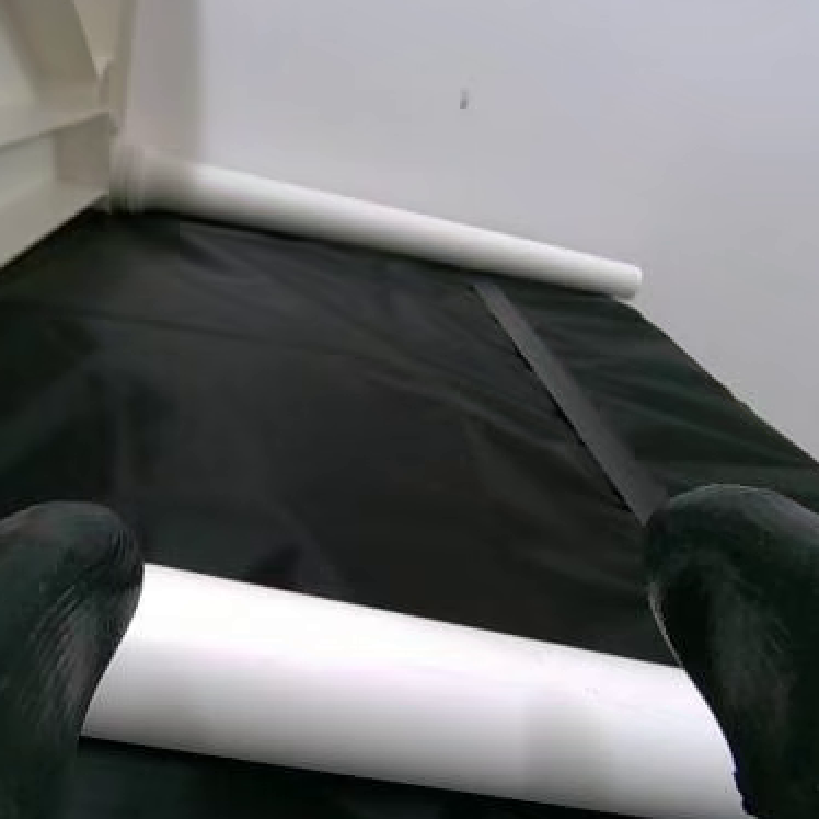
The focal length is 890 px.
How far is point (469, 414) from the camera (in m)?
0.356
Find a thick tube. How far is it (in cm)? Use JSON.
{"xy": [147, 180], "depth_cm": 58.4}
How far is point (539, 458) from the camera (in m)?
0.328
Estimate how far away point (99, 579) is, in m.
0.086
